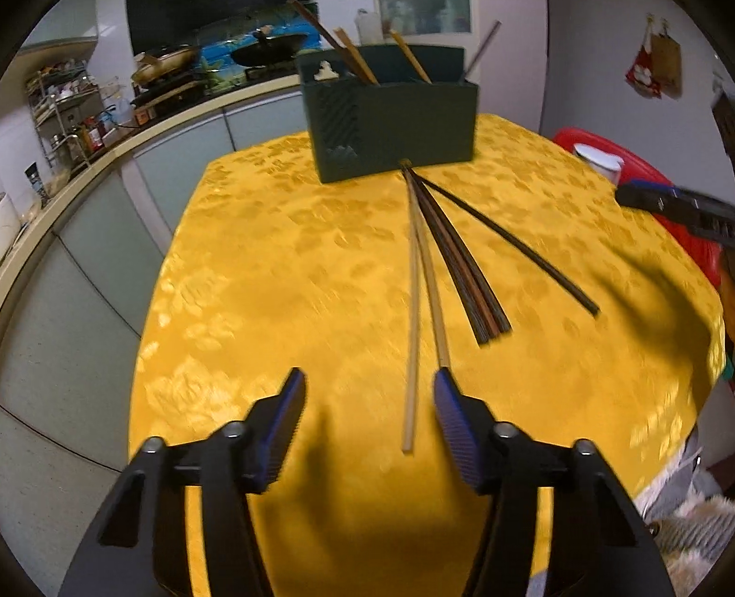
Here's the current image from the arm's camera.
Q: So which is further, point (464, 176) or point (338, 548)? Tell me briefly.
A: It's point (464, 176).
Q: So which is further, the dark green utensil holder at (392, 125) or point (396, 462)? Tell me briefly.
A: It's the dark green utensil holder at (392, 125).
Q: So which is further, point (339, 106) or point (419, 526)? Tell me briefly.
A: It's point (339, 106).
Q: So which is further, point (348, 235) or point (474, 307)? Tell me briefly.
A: It's point (348, 235).
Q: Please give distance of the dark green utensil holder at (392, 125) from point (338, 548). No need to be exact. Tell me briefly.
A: I'd say 37cm.
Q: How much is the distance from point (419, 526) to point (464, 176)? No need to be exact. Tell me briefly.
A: They're about 35cm apart.
